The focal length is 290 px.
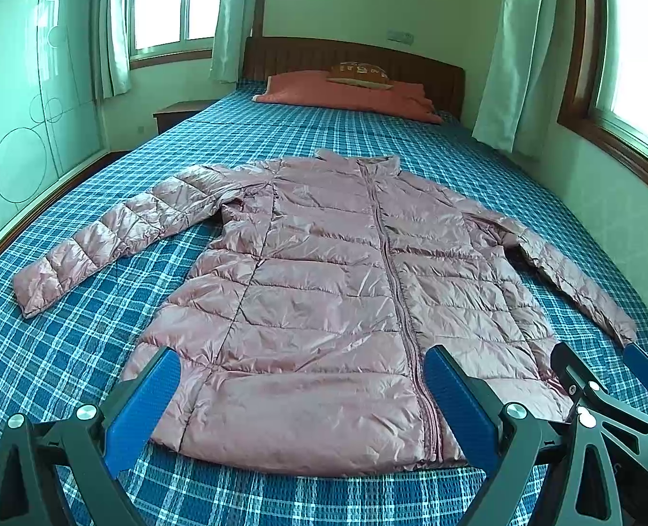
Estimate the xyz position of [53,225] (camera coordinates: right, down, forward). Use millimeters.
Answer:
(-519, -77, 382)

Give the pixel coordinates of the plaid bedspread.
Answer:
[254, 522]

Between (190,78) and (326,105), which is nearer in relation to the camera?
(326,105)

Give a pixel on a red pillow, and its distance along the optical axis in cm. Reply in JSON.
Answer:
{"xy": [345, 94], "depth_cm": 138.6}

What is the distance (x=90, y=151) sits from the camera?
1.816 meters

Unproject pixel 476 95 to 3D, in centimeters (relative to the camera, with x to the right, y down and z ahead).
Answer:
(101.9, -109.6, 151.2)

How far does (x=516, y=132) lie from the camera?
89.7 centimetres

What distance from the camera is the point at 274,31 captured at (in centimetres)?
154.7

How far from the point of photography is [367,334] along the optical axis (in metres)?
0.302

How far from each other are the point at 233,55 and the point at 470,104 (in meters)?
1.599

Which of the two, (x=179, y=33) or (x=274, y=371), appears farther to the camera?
(x=179, y=33)

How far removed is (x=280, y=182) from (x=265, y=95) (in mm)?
1149

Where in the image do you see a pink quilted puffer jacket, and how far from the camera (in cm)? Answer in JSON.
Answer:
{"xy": [317, 293], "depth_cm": 34.2}

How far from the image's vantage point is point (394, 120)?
1263 mm

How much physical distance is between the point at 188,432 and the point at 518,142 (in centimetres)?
131.9

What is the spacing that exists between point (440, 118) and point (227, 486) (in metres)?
1.760

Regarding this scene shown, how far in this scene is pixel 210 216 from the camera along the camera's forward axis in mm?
433

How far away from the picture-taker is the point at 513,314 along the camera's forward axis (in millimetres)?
361

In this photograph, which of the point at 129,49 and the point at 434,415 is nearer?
the point at 434,415

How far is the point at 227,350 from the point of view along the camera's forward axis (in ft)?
0.880
